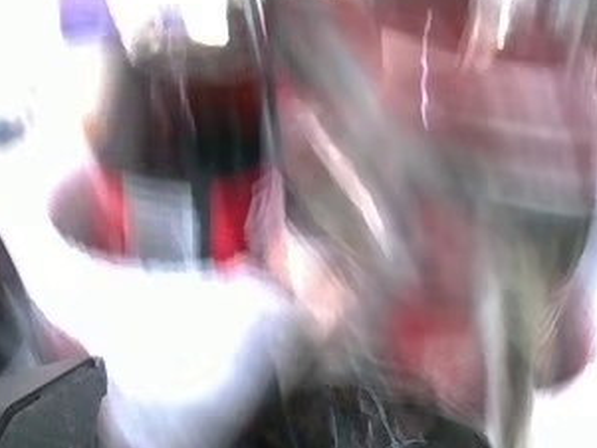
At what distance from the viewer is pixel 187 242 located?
0.19 meters

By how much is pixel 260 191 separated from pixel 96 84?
0.05 metres

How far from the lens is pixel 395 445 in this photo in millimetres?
94

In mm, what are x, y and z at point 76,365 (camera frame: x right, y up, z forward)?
(-28, -18, 98)

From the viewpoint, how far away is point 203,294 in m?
0.18

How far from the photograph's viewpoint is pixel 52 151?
0.713 ft

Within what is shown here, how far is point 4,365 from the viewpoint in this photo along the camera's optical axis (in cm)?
13.2

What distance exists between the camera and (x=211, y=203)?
7.53 inches

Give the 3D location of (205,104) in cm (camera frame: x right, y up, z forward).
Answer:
(-2.2, 2.7, 18.6)

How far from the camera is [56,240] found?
19.1cm

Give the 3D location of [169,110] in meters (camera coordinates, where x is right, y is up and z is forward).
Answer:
(-0.030, 0.026, 0.184)

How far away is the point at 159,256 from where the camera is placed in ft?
0.63

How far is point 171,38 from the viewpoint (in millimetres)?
180
